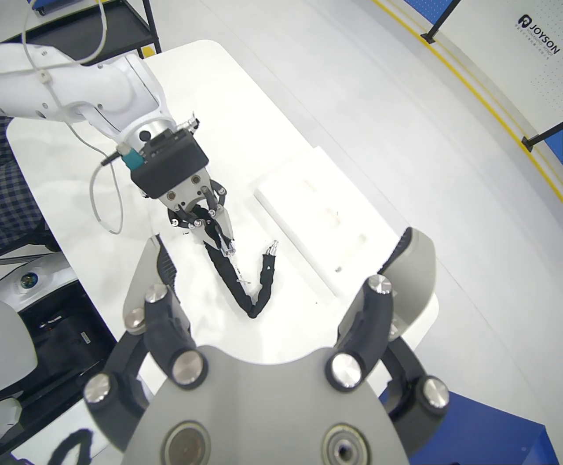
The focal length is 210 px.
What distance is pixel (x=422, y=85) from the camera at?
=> 1.811 metres or so.
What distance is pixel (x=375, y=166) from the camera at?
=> 1.407 metres or so.
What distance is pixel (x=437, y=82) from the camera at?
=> 1.880 metres or so.
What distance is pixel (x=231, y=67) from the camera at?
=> 0.602 metres or so.
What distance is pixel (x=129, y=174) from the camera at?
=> 0.459 metres or so.
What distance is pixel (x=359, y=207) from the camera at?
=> 0.508 metres or so.
